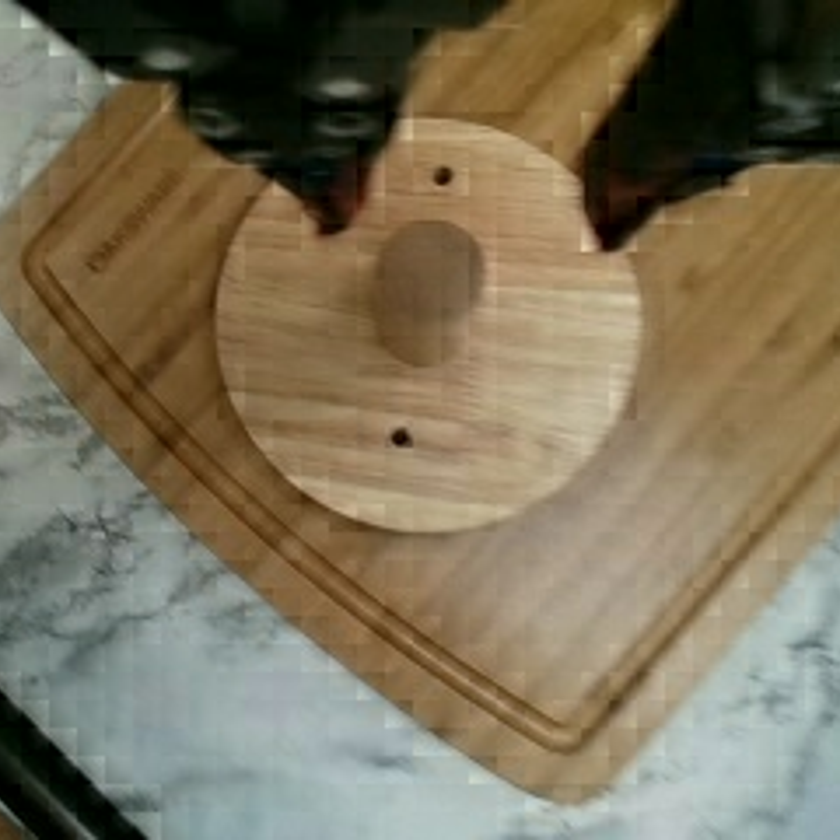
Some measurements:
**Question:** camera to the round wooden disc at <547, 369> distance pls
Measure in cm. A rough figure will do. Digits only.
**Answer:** 36

